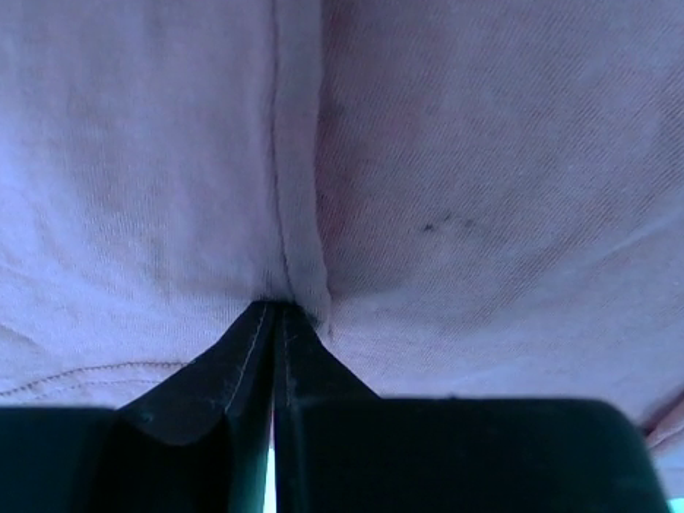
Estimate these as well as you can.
> In this picture, how far from the camera is pixel (348, 237)? Answer in mm.
It's roughly 125 millimeters from the lens.
> In this picture, how far from the camera is pixel (35, 322)? Answer in mm.
It's roughly 156 millimeters from the lens.
> In this picture, how far from the camera is pixel (192, 181)? Answer in mm.
It's roughly 117 millimeters from the lens.
